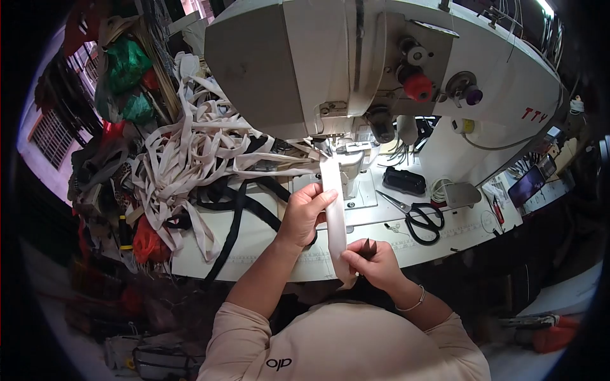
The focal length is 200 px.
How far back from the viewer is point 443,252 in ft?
1.24

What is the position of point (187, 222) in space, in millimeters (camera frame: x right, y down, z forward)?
(-360, 107, 469)

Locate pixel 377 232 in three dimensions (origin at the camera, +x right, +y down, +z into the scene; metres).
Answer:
(0.146, 0.108, 0.424)

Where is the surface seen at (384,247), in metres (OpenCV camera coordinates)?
(0.110, 0.095, 0.279)

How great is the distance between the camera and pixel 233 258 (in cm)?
42.4

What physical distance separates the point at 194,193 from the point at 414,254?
0.62 m

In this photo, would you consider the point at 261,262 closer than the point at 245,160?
Yes

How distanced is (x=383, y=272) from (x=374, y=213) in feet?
0.64

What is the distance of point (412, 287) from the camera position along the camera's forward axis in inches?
10.51

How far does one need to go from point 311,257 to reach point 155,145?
0.64 meters

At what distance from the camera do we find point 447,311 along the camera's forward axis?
26.4cm

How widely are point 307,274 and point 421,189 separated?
0.34 metres

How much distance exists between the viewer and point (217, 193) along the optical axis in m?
0.51

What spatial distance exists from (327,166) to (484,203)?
0.51m

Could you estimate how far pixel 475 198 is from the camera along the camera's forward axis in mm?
338

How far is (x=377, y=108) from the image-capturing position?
0.17 metres

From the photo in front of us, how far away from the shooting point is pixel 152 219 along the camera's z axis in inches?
17.21

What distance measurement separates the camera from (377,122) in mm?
167

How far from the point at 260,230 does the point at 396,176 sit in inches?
14.33

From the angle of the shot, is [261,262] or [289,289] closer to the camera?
[261,262]
